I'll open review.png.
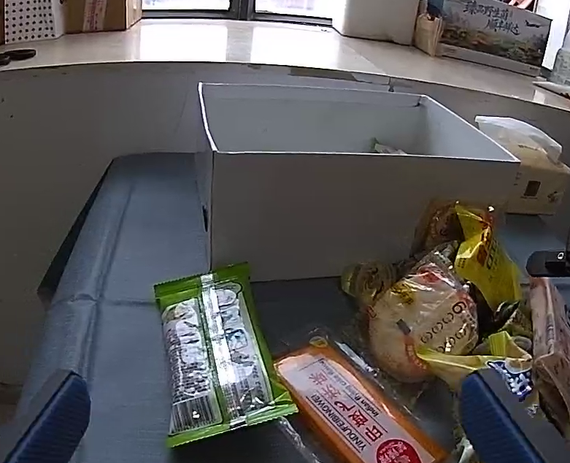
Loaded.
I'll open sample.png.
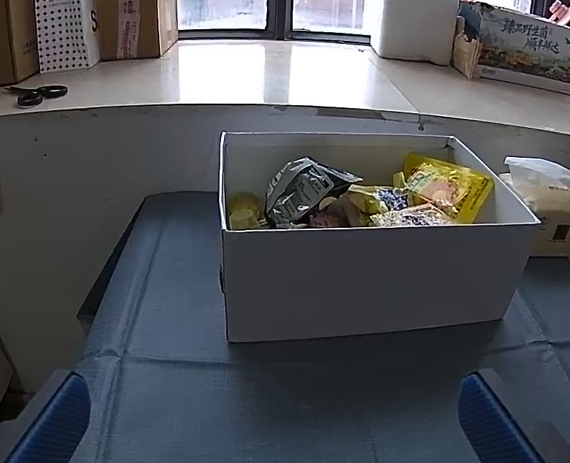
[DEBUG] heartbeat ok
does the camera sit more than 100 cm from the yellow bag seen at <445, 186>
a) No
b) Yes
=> a
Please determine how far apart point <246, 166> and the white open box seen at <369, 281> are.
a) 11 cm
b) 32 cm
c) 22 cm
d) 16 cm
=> c
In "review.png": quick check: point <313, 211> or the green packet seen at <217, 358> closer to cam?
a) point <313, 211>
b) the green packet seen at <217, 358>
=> b
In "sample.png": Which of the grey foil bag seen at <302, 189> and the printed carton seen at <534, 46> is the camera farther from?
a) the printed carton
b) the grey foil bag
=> a
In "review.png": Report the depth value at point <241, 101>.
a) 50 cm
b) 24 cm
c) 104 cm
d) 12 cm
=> a
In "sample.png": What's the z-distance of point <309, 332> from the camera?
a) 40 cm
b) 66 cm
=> a
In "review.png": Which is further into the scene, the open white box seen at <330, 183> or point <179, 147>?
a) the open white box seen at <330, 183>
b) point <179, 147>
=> b
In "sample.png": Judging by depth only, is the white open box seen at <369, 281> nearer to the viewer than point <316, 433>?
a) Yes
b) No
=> b
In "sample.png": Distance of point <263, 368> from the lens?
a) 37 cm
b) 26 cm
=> a
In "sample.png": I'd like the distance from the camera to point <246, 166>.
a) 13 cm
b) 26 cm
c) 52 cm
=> c
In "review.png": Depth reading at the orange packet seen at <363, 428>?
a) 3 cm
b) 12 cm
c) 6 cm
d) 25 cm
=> d
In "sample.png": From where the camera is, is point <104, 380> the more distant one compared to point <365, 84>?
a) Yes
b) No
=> b
